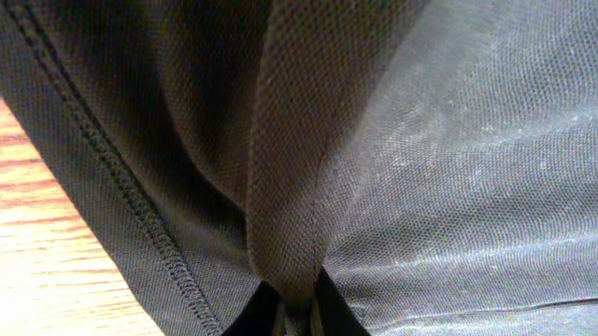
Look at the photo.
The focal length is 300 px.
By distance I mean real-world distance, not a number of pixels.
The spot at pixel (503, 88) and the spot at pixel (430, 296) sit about 3.1 in from each other.
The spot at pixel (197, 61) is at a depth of 2.5 in.
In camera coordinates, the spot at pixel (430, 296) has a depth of 4.4 in.
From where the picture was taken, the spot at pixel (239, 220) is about 3.4 in away.
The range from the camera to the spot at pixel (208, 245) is 3.5 in.
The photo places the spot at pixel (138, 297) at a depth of 3.9 in.
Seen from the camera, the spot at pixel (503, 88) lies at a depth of 2.9 in.
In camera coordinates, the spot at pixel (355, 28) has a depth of 2.4 in.
